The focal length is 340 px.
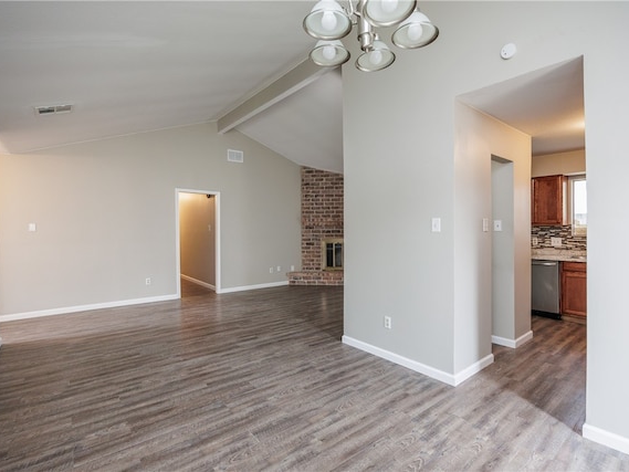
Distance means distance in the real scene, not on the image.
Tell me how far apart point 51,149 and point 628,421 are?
6773 mm

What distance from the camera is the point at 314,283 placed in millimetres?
7409

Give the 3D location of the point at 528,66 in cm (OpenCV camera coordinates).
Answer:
(140, -110, 217)

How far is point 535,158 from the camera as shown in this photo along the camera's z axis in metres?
4.96

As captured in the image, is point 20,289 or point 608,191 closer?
point 608,191

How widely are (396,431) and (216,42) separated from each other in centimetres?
340

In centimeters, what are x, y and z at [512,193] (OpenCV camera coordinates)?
(202, -43, 340)

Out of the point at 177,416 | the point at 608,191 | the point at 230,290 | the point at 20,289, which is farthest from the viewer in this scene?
the point at 230,290

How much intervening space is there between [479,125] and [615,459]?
2.43 metres

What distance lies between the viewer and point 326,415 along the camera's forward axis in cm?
226

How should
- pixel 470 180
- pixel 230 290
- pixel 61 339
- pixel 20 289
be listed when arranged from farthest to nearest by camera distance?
1. pixel 230 290
2. pixel 20 289
3. pixel 61 339
4. pixel 470 180

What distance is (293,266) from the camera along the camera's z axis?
7.65m

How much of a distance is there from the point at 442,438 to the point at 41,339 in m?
4.29

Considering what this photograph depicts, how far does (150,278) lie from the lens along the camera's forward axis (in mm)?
5843

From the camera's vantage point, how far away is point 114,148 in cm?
547

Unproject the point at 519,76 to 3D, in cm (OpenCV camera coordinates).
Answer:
(137, -107, 223)

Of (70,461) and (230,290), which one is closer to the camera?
(70,461)

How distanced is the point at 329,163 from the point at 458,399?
5579mm

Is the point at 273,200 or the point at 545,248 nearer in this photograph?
the point at 545,248

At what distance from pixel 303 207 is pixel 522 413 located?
608cm

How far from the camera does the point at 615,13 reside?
182 centimetres

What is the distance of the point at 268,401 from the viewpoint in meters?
2.46

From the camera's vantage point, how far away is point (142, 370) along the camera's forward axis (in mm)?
3038
